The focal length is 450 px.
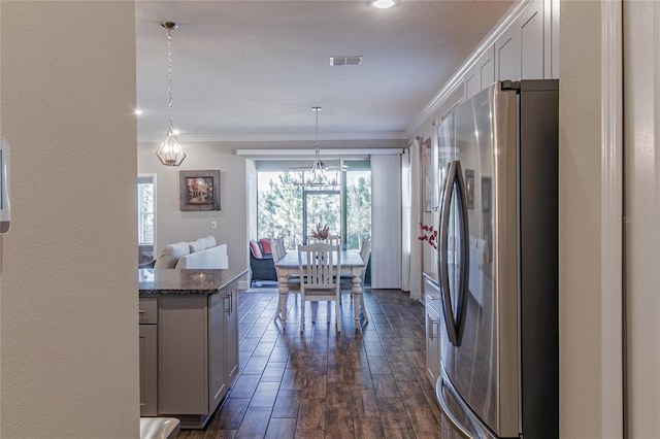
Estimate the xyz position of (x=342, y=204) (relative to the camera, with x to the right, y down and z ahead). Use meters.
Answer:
(0.24, -0.27, 8.20)

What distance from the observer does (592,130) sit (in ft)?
3.52

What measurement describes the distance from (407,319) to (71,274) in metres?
4.89

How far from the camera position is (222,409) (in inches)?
116

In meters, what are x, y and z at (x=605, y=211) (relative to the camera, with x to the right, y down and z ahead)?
(0.61, -0.02, 1.00)

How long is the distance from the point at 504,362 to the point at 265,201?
7553mm

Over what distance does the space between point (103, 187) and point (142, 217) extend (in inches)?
292

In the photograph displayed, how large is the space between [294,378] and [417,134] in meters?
4.29

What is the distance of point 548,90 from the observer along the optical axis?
4.71 feet

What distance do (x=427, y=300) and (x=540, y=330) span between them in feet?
5.24

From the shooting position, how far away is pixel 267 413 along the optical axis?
2881mm

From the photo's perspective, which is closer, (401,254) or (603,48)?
(603,48)

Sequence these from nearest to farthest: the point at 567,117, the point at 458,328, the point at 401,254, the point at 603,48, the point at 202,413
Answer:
the point at 603,48, the point at 567,117, the point at 458,328, the point at 202,413, the point at 401,254

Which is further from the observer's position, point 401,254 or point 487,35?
point 401,254

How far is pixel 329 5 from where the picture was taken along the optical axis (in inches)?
109

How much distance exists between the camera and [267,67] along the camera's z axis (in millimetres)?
3975

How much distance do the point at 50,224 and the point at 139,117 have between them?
6132mm

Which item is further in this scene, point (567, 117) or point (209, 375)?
point (209, 375)

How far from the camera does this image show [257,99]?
512 cm

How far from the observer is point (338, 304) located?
488 centimetres

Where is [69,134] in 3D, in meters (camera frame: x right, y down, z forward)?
(-0.46, -0.15, 0.79)

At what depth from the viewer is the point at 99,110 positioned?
0.89 m

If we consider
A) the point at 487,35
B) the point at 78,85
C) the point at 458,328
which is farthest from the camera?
the point at 487,35
